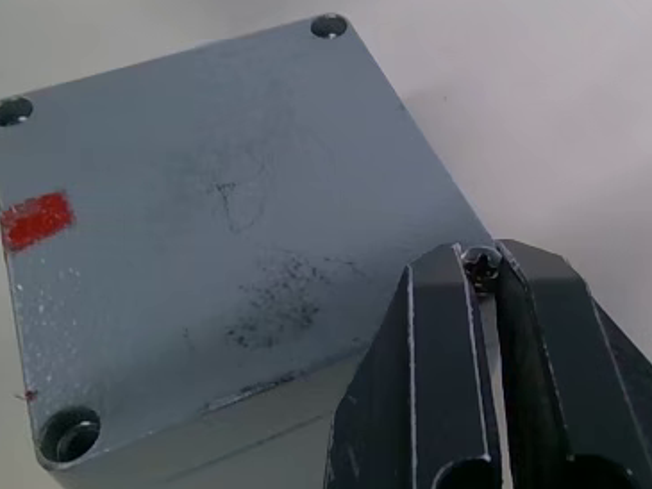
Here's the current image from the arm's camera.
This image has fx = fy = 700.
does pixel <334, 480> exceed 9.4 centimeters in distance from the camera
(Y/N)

N

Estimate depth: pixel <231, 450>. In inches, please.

4.2 inches

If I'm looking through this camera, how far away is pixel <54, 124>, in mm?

132 millimeters

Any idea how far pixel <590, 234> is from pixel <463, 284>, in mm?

93 millimeters

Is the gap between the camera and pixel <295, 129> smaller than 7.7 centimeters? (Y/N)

N

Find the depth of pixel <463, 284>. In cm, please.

8.8 centimeters

